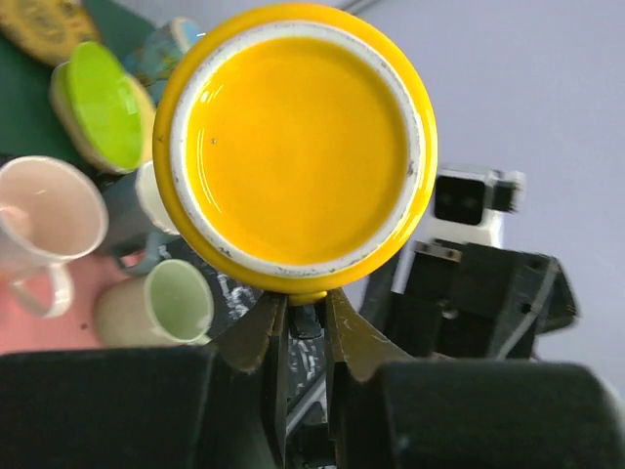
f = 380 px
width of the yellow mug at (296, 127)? Close to 7.9 centimetres.
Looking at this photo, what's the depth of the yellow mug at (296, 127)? Estimated at 10.6 centimetres.
